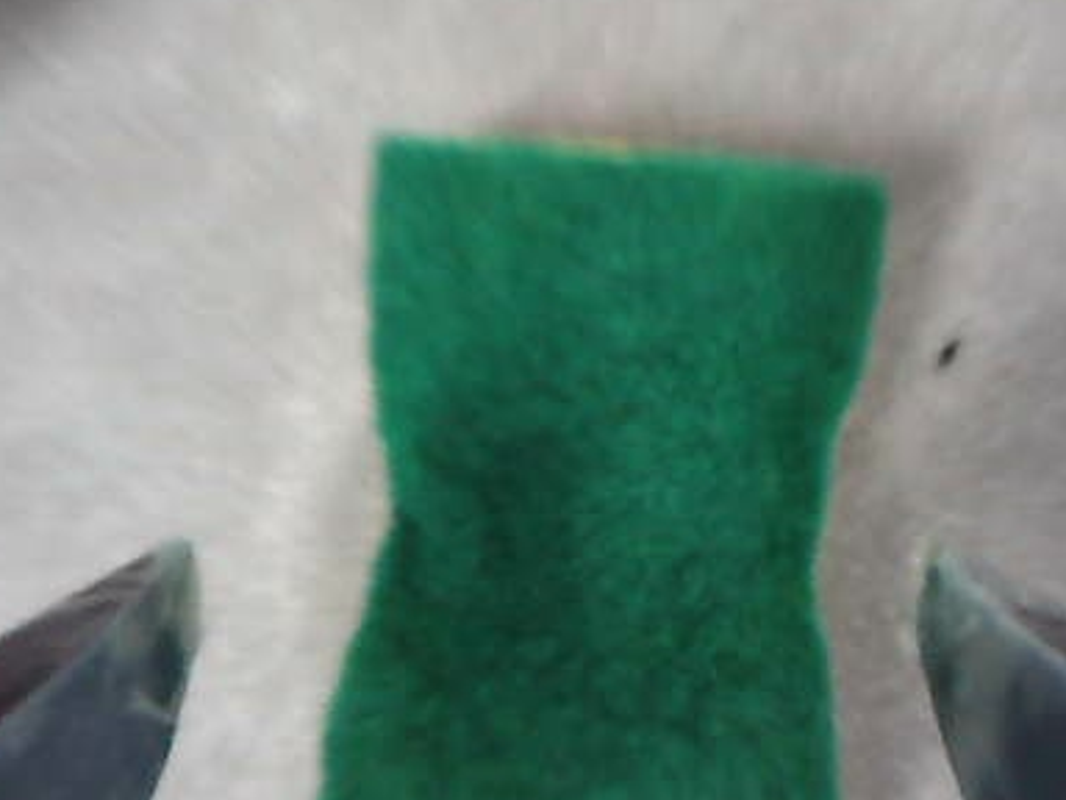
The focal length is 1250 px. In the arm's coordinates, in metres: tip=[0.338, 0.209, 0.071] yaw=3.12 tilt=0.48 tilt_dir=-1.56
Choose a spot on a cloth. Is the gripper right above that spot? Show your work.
Cloth: at (609, 601)
Going straight down, the gripper lands at: (561, 556)
Error right in the picture ≈ 0.006 m
Error up in the picture ≈ -0.006 m
Picture right, in the arm's axes = (cos(yaw), sin(yaw)) = (cos(3.12), sin(3.12)) = (-1.000, 0.022)
Picture up, in the arm's axes = (-sin(yaw), cos(yaw)) = (-0.022, -1.000)
Move = error right × picture right + error up × picture up = 0.006 × (-1.000, 0.022) + (-0.006) × (-0.022, -1.000) = (-0.006, 0.006) m
Goal = tip + move = (0.338, 0.209) + (-0.006, 0.006) = (0.332, 0.215) m
Length of the move = √((-0.006)² + 0.006²) = 0.008 m
Lined up (within 0.02 m)? 0.008 < 0.02, so yes
